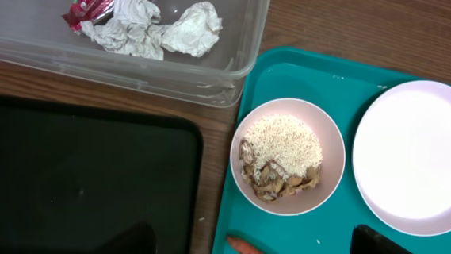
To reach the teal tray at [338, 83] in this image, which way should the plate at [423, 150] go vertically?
up
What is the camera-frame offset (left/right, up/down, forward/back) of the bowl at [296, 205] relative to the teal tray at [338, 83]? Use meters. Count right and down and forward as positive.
[-0.059, +0.141, -0.043]
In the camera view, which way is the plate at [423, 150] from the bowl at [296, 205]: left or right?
right
